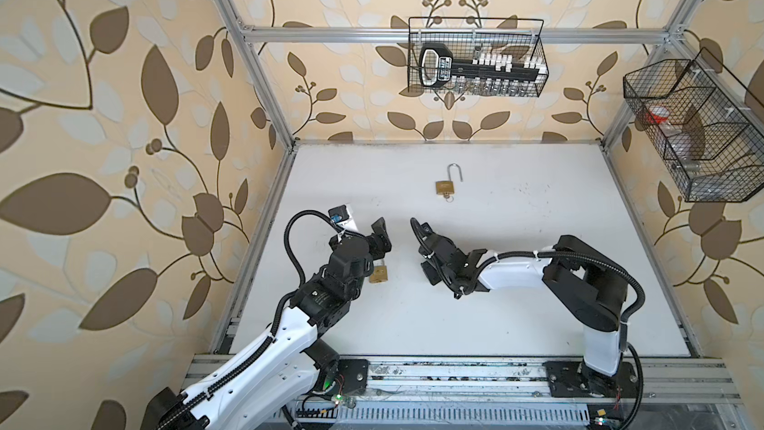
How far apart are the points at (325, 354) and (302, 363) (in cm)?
4.5
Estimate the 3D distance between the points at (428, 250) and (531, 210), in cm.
47.3
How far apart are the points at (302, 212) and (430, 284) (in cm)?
36.1
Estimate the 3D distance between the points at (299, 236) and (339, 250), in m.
0.154
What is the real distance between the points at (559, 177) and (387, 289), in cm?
66.9
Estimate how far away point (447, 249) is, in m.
0.722
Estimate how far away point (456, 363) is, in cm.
78.0
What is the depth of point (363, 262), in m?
0.599
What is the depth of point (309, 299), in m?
0.573
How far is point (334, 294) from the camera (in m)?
0.608
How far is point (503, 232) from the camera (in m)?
0.988
